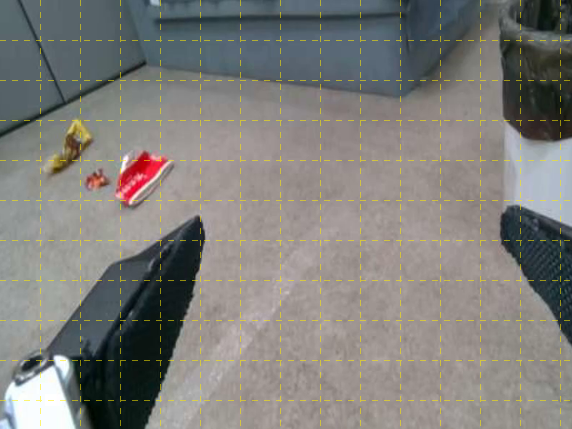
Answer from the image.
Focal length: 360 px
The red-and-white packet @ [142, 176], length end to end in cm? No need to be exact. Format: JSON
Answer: {"answer_cm": 15}
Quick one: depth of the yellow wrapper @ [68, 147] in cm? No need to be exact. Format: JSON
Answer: {"answer_cm": 108}
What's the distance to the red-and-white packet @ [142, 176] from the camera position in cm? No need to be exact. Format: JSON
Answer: {"answer_cm": 85}
